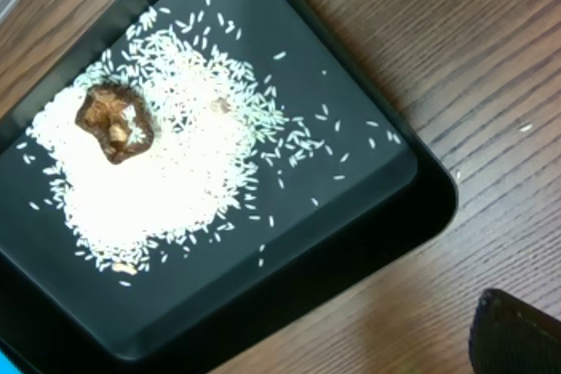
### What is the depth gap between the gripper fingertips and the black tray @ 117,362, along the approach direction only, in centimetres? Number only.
18.8

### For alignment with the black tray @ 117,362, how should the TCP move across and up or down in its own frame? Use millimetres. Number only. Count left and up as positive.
74, -229

